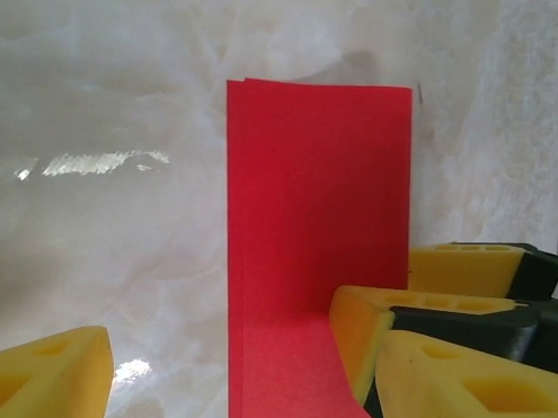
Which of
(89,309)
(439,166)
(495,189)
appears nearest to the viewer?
(89,309)

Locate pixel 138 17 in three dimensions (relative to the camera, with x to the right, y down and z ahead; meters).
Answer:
(-0.037, -0.051, 0.113)

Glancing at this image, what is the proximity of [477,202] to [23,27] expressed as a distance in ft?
1.028

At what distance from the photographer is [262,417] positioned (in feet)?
0.553

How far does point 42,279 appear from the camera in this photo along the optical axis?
104mm

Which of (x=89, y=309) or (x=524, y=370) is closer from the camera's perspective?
(x=524, y=370)

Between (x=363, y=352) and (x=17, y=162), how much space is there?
10.8 centimetres

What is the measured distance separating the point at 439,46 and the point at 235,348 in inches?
7.88

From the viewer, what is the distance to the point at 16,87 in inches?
3.66

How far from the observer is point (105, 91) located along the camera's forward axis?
0.109m

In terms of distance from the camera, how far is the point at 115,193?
115mm

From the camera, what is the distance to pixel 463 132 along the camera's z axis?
29.5 centimetres

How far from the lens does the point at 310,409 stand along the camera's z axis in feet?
0.585

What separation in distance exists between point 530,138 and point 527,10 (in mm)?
114

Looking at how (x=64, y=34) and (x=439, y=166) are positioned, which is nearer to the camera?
(x=64, y=34)

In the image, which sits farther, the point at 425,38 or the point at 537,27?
the point at 537,27

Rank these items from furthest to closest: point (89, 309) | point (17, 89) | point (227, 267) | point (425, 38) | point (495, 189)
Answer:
point (495, 189)
point (425, 38)
point (227, 267)
point (89, 309)
point (17, 89)

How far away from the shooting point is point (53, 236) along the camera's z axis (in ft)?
0.342

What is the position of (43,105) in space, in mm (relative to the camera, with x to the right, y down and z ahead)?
(-55, -24, 98)

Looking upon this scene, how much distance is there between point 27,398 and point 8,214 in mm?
50

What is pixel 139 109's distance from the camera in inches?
4.61

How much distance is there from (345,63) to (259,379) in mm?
130

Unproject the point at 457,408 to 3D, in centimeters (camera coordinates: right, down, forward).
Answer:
(2.5, 2.8, 6.5)
